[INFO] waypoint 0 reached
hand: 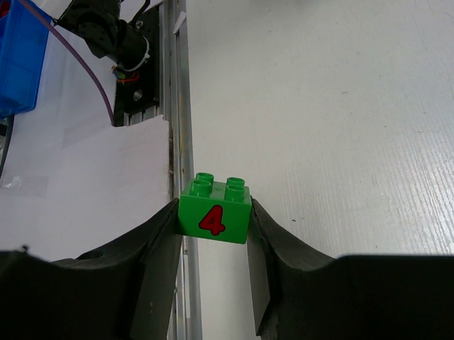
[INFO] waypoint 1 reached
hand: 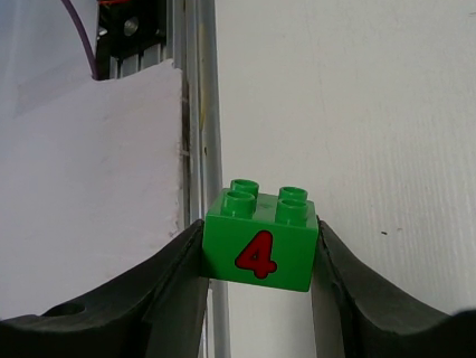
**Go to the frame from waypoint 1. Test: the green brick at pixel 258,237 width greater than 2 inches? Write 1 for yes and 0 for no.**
0

